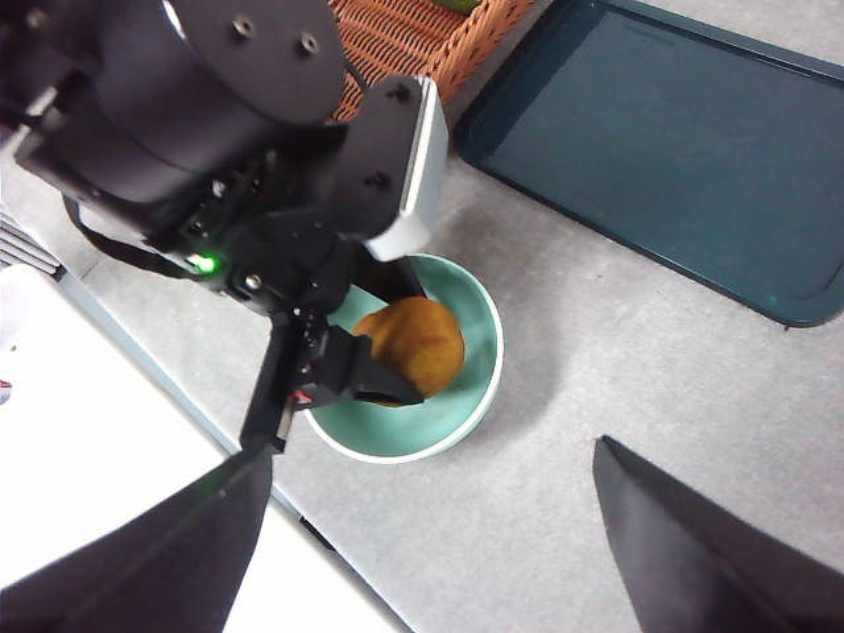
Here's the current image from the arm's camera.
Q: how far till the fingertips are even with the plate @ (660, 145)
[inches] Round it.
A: 11 inches
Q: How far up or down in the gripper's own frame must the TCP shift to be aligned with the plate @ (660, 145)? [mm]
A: up: 35 millimetres
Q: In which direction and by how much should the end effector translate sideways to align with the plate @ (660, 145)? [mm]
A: right: 145 millimetres
